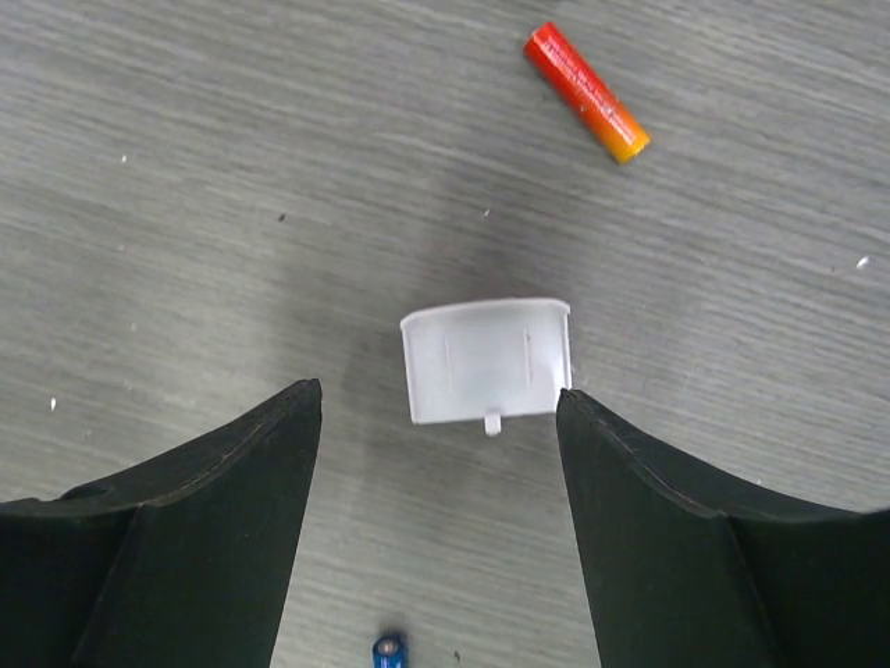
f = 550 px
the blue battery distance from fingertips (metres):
0.085
